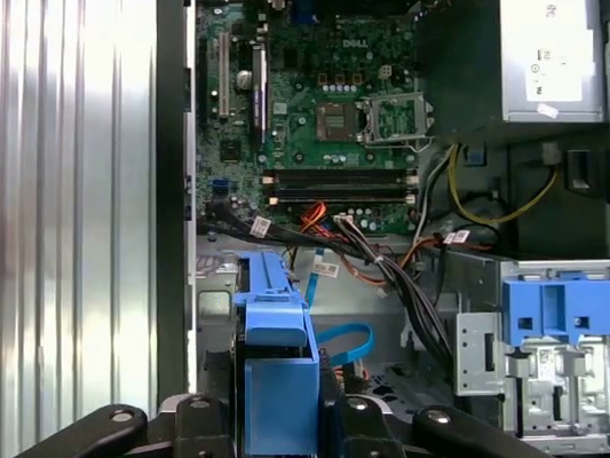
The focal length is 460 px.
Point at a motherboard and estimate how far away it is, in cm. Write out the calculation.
Location: (315, 112)
Endpoints: (302, 214), (318, 23)
Apparent span = sqrt((318 - 302)**2 + (214 - 23)**2) = 192 px
Physical span ~ 20.2 cm
Depth = focal length * physical span / apparent span = 460 * 20.2 / 192 = 48.4 cm
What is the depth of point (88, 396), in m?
0.475
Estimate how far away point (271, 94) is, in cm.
47.5
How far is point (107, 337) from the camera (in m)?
0.476
